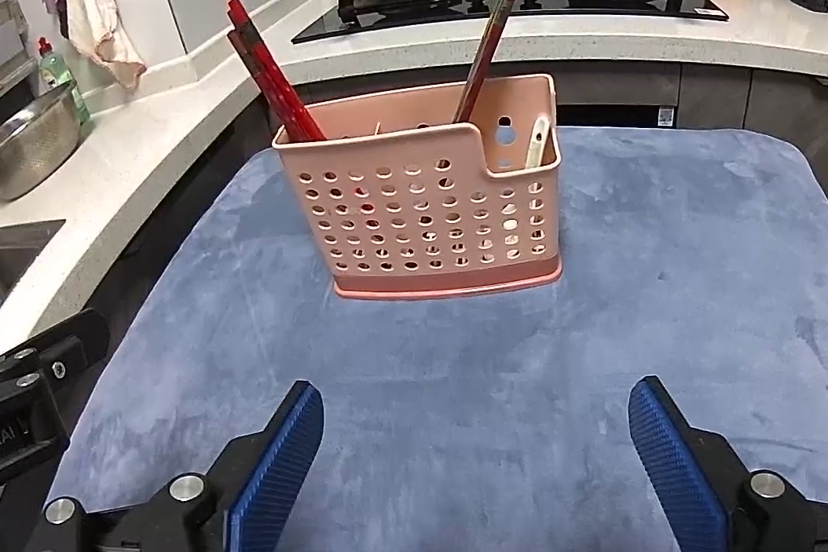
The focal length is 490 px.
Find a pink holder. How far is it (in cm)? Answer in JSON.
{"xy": [418, 205], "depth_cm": 32.1}
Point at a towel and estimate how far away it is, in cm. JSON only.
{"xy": [95, 27], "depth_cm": 57.1}
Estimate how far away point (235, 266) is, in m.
0.436
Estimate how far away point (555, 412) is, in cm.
29.8
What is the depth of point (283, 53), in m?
0.741
